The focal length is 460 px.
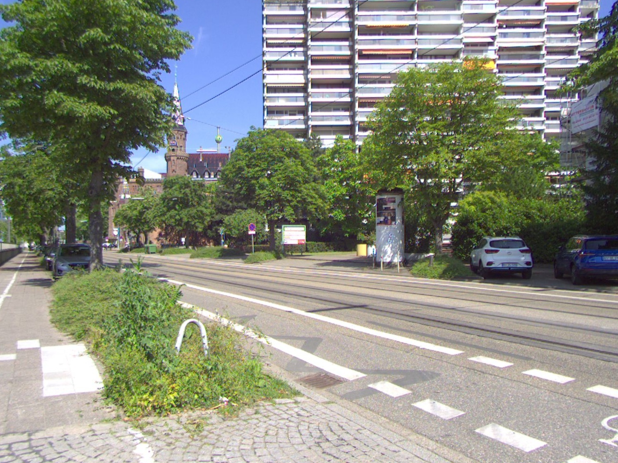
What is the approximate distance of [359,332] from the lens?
7.72 meters

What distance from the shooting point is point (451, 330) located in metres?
7.64

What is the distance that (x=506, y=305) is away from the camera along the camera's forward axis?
10.3 m

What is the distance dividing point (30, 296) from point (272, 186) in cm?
2487

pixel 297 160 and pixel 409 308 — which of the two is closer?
pixel 409 308

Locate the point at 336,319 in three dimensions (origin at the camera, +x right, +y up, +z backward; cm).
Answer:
(52, -160, -867)

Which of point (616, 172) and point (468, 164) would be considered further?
point (468, 164)

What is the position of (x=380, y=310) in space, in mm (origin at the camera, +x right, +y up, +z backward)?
(1442, -1563, -9533)

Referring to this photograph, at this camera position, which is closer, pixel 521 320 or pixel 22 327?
pixel 22 327

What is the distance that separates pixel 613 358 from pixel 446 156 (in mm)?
16327

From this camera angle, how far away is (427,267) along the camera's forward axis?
67.7 feet

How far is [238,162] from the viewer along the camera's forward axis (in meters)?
37.1

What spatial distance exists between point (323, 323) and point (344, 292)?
14.8 ft

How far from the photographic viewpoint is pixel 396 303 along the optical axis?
10568mm

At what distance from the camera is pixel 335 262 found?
29.5 m

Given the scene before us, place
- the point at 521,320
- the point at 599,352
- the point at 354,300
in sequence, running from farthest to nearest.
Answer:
the point at 354,300, the point at 521,320, the point at 599,352

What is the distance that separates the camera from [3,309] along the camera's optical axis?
29.8 feet

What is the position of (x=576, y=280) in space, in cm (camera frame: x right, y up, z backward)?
(910, -163, -1660)

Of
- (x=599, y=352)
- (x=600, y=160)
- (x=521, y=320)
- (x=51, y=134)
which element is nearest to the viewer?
(x=599, y=352)

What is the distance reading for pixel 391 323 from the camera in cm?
826

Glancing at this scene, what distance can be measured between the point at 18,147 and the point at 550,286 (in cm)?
2295

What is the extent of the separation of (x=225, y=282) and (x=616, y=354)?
1205cm

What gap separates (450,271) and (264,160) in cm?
2112
